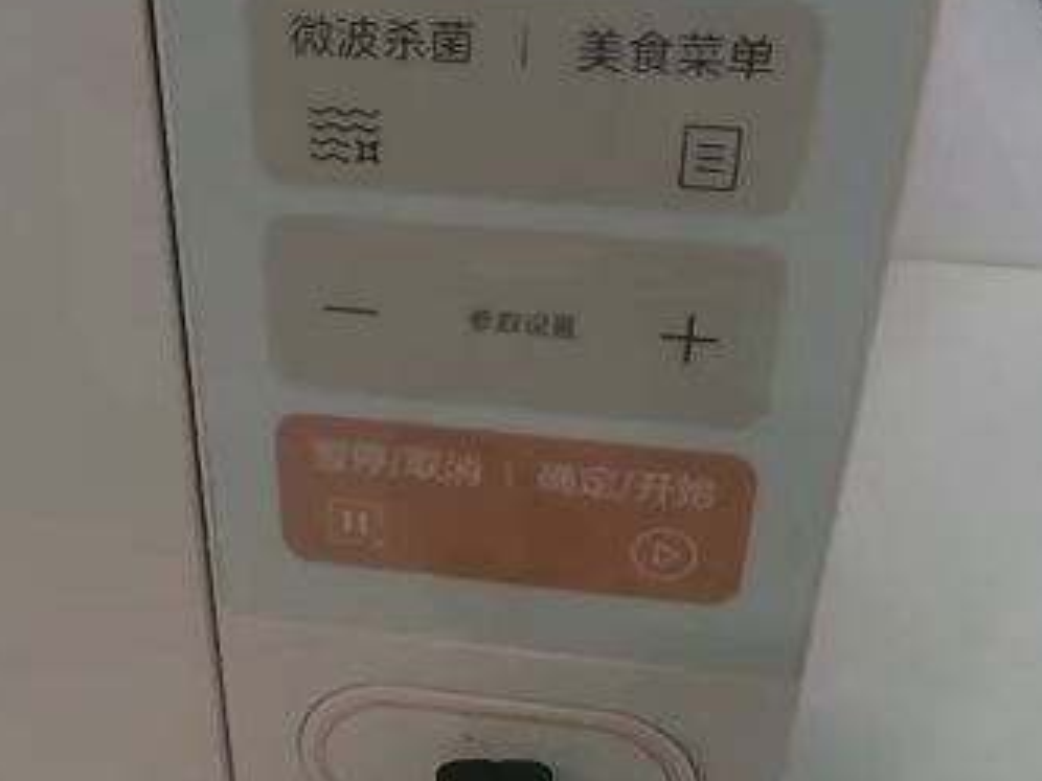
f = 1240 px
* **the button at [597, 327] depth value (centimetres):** 13.8
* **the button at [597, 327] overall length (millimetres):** 57
